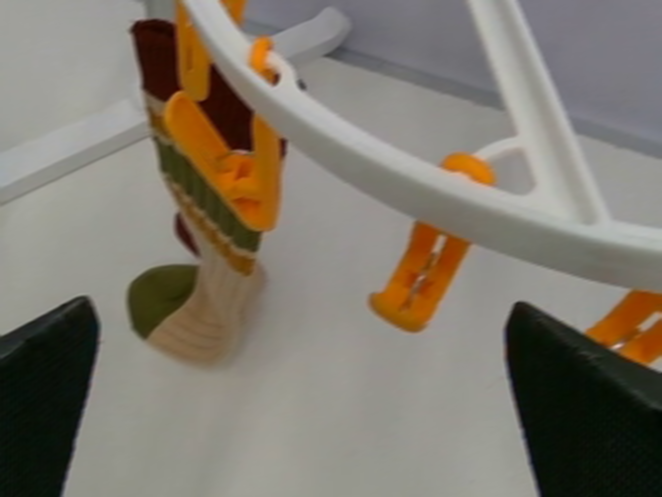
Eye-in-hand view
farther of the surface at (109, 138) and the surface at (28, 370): surface at (109, 138)
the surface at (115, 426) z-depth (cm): 42.1
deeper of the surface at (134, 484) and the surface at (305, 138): surface at (134, 484)
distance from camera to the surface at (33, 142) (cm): 50.3
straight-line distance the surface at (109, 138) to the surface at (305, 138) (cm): 40.1
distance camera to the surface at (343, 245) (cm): 51.3
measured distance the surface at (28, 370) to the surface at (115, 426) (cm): 33.2
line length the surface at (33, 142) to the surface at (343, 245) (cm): 24.8
